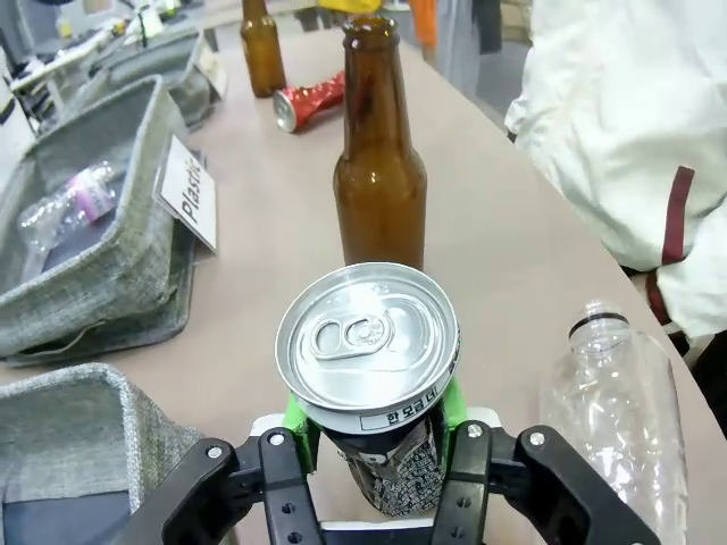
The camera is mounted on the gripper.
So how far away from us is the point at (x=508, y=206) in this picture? about 37.0 centimeters
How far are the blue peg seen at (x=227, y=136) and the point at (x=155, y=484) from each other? I can't spot any blue peg.
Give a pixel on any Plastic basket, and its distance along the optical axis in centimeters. (x=108, y=267), 23.0 centimeters
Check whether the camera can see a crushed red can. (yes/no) yes
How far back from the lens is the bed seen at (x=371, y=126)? I can't see the bed here.
